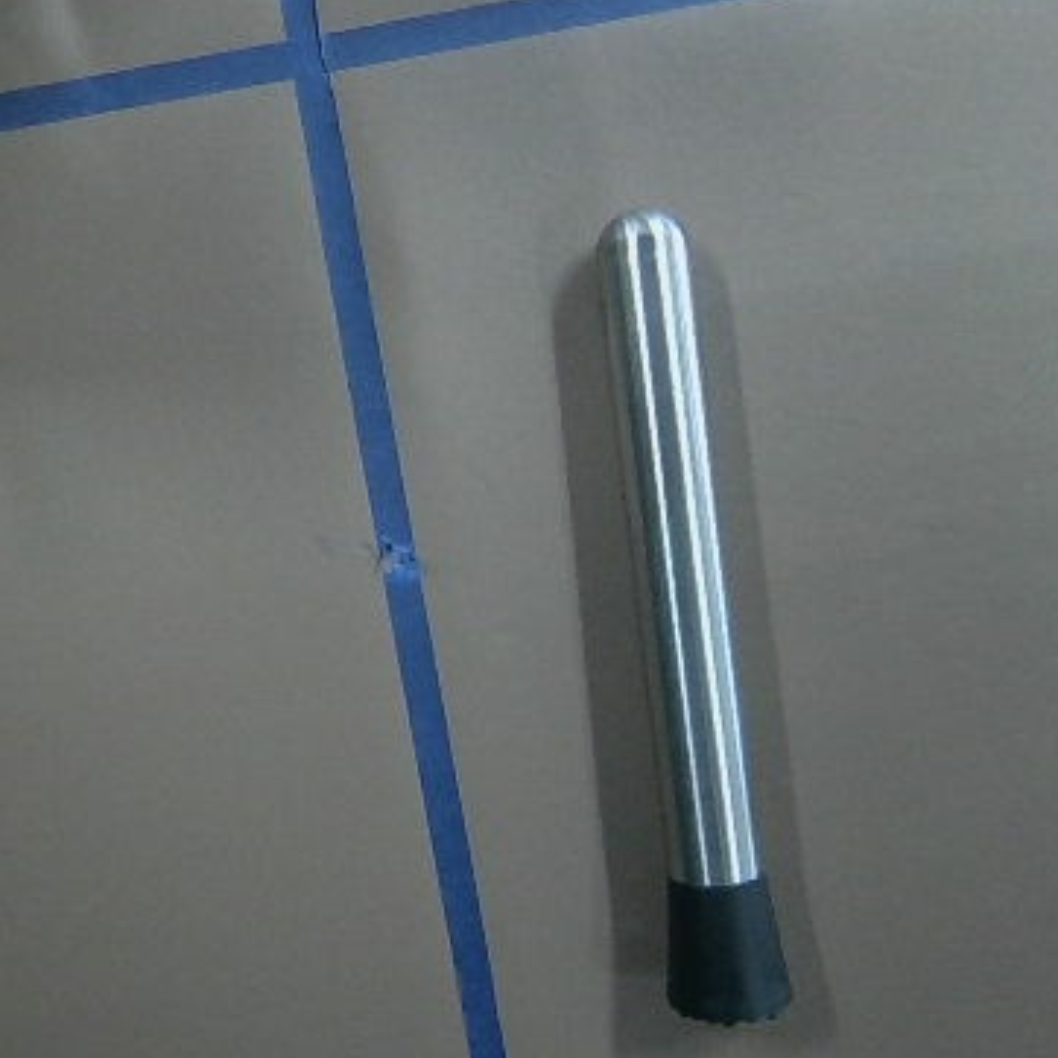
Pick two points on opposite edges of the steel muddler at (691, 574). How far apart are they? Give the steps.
Real size ≈ 20.8 cm
Edges: (658, 214), (732, 1023)
Size in the image = √((732 − 658)² + (1023 − 214)²) = 812 px
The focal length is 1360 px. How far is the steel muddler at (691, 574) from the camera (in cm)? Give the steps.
Depth = focal length × real size ÷ size in the image = 1360 × 20.8 ÷ 812 = 34.8 cm
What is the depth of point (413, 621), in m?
0.366
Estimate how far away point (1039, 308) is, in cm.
36.2
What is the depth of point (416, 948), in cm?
37.2
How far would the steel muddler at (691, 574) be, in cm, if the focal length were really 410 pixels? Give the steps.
Depth = focal length × real size ÷ size in the image = 410 × 20.8 ÷ 812 = 10.5 cm
